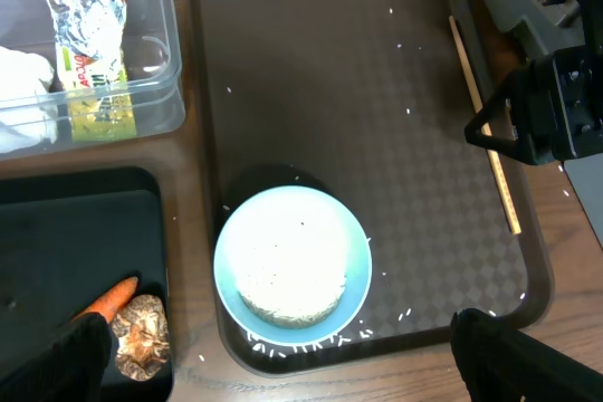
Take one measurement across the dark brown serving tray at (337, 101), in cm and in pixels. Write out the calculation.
True span ≈ 30.2 cm
Edges: (210, 189), (518, 167)
Span in the image = √((518 - 210)² + (189 - 167)²) = 309 px
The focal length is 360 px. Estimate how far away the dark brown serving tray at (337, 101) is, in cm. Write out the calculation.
Depth = focal length · true span / span in the image = 360 · 30.2 / 309 = 35.2 cm
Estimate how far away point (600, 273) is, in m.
0.345
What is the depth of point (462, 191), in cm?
34.8
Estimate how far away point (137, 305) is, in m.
0.279
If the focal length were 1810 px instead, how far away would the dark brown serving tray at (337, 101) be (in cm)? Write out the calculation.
Depth = focal length · true span / span in the image = 1810 · 30.2 / 309 = 176.9 cm
